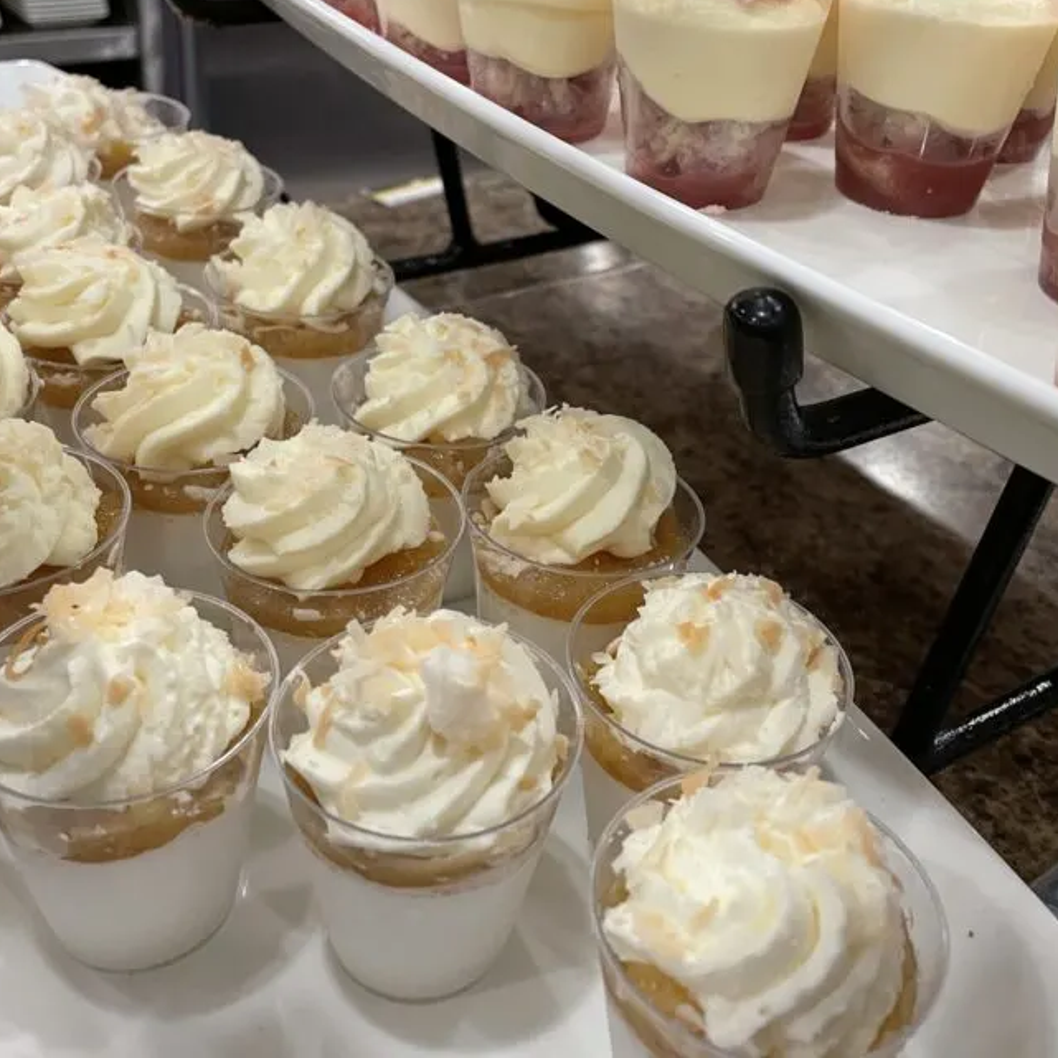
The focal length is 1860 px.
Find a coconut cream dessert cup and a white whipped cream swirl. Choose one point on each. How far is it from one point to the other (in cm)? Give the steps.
Coconut cream dessert cup: pixel (122, 763), depth ≈ 29.6 cm
White whipped cream swirl: pixel (118, 695), depth ≈ 29.5 cm
Offset in the image plane ≈ 1.1 cm
Depth offset = 29.6 - 29.5 = 0.1 cm
Distance = √(offset in the image plane² + depth offset²) = √(1.1² + 0.1²) = 1.1 cm
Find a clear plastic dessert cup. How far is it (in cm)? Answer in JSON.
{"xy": [137, 840], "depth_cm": 29.9}
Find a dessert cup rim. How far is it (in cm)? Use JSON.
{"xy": [151, 796], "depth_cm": 29.4}
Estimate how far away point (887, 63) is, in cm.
33.6
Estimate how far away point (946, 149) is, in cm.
33.8
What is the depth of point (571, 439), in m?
0.37
